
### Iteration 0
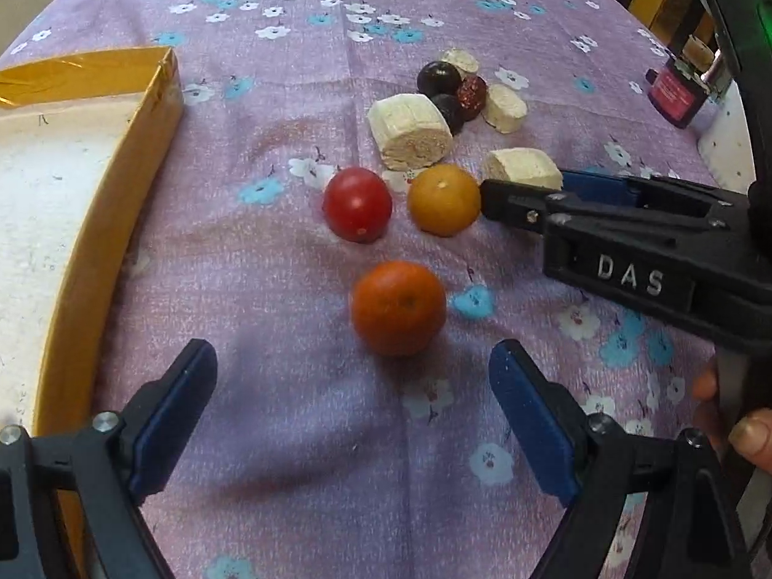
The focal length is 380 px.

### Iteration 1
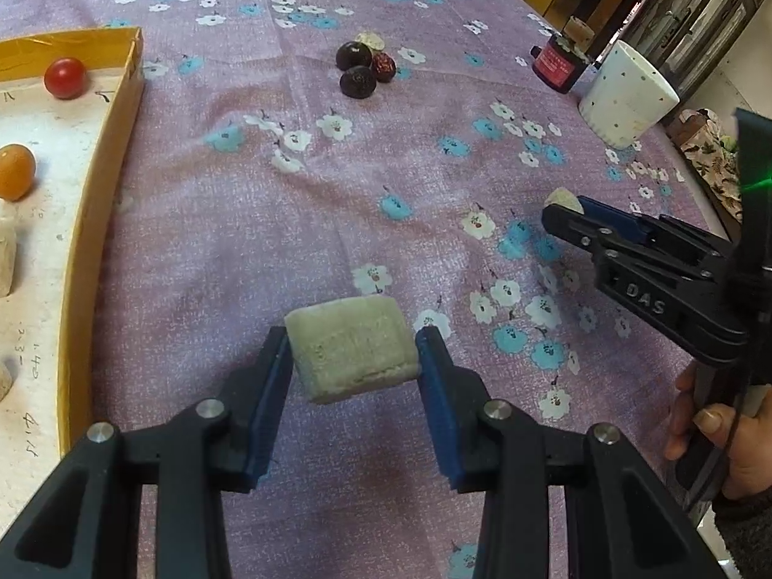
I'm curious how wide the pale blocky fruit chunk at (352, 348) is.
about 3.5cm

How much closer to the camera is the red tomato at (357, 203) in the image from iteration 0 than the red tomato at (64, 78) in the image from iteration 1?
2.8cm

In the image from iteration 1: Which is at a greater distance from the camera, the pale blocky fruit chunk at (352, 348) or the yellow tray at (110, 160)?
the yellow tray

